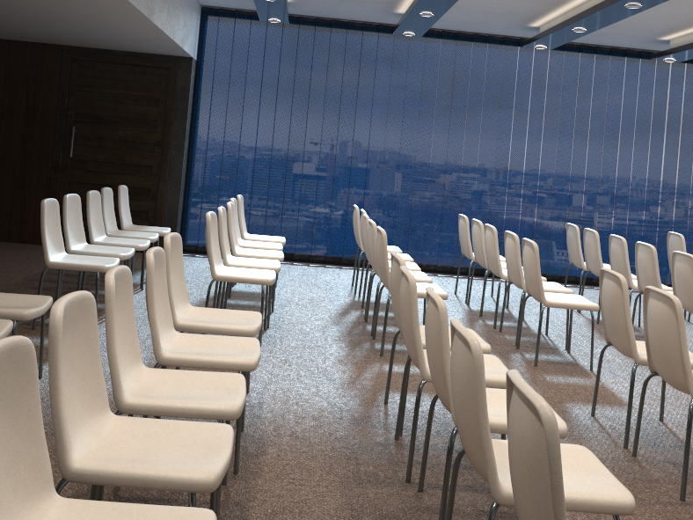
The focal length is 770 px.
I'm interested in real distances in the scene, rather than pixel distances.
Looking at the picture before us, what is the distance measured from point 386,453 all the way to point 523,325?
12.2 feet

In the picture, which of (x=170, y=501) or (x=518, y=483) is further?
(x=170, y=501)

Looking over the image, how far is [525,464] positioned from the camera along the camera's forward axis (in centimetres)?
185

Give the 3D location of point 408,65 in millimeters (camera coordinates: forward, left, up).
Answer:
(9669, -799, 2489)

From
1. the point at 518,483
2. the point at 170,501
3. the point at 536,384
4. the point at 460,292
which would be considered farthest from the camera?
the point at 460,292

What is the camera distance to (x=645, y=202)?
33.1 ft

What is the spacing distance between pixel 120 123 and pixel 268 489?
704cm

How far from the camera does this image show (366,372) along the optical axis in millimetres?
5226

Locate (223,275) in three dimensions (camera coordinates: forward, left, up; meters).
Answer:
(5.62, 0.88, -0.11)

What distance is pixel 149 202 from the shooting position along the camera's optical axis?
9.54 metres

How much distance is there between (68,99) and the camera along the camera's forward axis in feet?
30.5

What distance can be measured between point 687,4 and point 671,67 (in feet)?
9.54

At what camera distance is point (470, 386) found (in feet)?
7.84

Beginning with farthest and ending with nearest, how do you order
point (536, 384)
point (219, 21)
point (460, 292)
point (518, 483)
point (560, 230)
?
point (560, 230), point (219, 21), point (460, 292), point (536, 384), point (518, 483)

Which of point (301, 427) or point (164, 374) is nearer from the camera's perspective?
point (164, 374)

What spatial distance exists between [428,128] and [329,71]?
1475 millimetres

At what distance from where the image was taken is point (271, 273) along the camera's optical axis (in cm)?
594

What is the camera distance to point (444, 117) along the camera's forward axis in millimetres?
9811

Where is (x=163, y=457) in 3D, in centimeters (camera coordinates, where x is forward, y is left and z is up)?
(242, 55, -58)

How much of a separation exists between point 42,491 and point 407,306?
1.92 m

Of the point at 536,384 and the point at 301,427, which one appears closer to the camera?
the point at 301,427

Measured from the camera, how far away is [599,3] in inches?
264

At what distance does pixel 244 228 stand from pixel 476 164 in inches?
131
